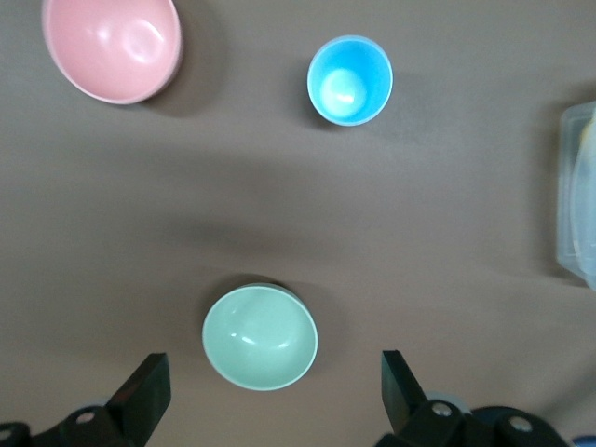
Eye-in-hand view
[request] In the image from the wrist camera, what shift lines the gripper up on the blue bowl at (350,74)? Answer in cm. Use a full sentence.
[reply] Before approaching the blue bowl at (350,74), the arm must first move 6.7 cm to the right and 19.4 cm up.
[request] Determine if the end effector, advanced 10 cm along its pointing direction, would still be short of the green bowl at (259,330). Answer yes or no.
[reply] Yes.
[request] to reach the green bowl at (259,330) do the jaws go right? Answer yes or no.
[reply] No.
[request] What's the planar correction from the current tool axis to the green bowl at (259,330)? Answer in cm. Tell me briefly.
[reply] It's 3.9 cm to the left and 10.9 cm down.
